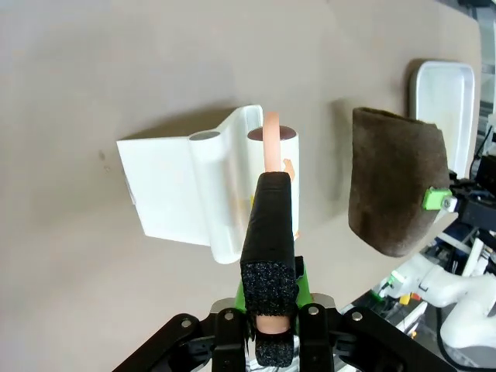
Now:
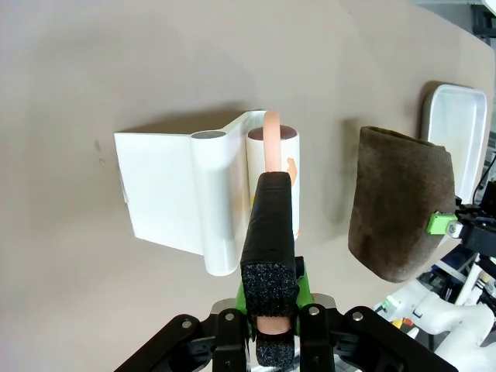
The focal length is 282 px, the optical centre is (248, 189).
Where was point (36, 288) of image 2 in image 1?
[55, 295]
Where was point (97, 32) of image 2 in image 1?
[89, 47]
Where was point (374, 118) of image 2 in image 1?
[362, 99]
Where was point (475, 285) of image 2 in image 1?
[480, 256]
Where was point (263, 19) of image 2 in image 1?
[245, 18]
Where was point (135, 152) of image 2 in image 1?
[138, 157]
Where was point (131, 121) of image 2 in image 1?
[131, 127]
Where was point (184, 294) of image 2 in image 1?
[195, 284]
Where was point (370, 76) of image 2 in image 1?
[353, 61]
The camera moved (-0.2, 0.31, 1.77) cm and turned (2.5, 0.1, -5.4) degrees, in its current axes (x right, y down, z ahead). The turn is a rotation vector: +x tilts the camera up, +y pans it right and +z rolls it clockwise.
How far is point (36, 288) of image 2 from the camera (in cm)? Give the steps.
In image 1: (55, 295)
Lens distortion: too large to triangulate
Estimated depth ≈ 23.2 cm
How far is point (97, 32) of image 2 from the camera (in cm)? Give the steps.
In image 1: (89, 47)
Lens distortion: too large to triangulate
Estimated depth ≈ 18.4 cm
